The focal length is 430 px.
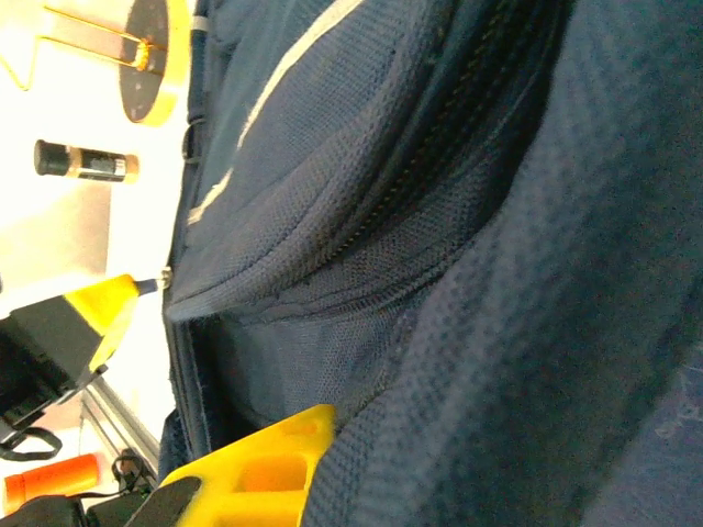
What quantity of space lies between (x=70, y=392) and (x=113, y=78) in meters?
0.520

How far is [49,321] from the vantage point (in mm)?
265

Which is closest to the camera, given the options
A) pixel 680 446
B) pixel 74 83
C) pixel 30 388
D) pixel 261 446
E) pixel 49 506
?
pixel 261 446

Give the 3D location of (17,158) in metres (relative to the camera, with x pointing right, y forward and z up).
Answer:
(-0.459, 0.587, 0.149)

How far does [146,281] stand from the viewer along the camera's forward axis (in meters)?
0.301

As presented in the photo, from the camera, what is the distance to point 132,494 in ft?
1.623

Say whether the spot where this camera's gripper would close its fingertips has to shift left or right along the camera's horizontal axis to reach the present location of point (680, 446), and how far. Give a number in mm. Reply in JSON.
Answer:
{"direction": "right", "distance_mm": 116}

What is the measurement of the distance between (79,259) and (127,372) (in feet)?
0.711

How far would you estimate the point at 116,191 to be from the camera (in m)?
0.604

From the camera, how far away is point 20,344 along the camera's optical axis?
0.865 ft

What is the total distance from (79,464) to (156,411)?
0.837 ft

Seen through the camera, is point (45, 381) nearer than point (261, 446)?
No

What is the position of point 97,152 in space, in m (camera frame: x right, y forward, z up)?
(-0.306, 0.516, 0.139)

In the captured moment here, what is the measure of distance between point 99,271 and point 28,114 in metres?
0.243

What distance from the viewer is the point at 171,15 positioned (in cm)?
43.8

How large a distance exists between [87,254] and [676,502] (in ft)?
2.456

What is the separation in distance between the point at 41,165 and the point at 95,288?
0.298m

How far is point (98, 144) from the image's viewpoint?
2.146ft

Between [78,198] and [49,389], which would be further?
[78,198]

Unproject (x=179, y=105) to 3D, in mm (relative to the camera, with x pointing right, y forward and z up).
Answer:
(-184, 462, 173)

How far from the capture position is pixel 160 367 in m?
0.501

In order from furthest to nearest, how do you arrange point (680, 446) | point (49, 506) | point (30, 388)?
point (49, 506) → point (30, 388) → point (680, 446)

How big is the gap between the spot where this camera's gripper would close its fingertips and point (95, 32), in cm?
57.2

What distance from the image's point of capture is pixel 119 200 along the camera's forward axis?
59.7 cm

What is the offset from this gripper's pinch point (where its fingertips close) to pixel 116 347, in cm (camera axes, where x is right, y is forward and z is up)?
(-16.7, 21.2, -2.1)

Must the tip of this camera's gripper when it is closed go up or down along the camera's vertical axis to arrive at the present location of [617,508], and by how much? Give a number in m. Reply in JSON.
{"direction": "down", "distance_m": 0.055}

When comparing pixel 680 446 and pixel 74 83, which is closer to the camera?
pixel 680 446
